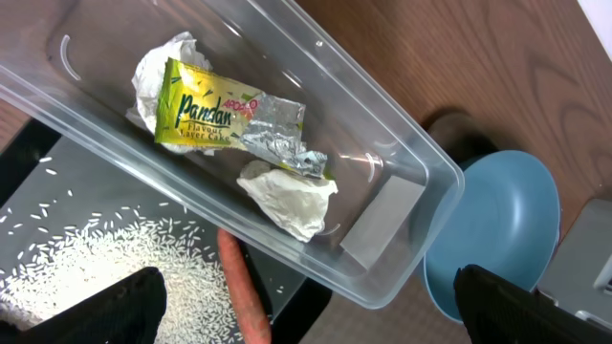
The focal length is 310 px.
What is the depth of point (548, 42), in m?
0.39
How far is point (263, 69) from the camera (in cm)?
27.6
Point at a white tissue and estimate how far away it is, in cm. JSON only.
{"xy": [290, 195], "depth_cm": 26.2}
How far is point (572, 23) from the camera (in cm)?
39.8
